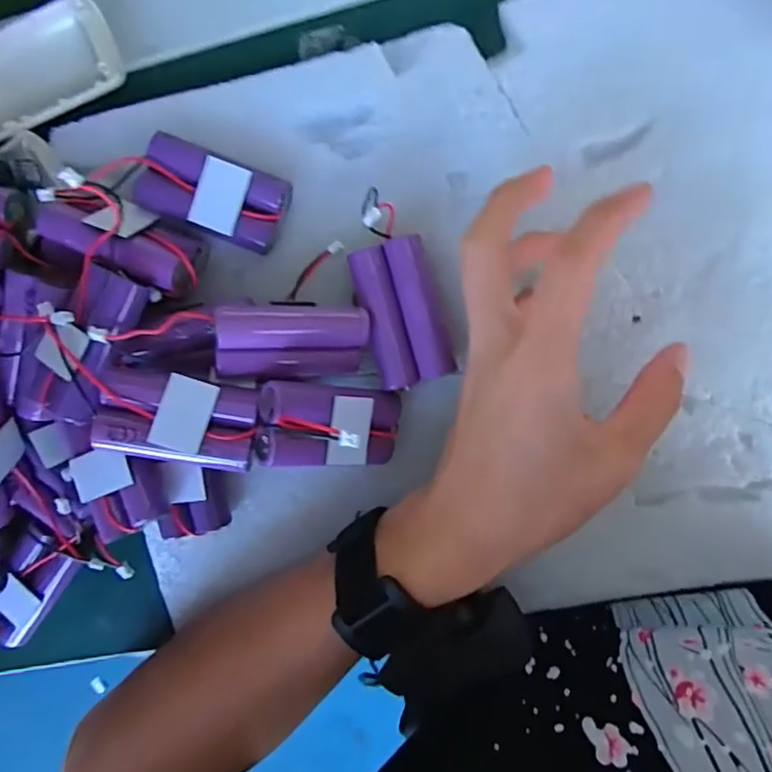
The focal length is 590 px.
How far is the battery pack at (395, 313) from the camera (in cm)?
27.5
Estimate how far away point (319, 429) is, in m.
0.253
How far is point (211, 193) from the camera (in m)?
0.264
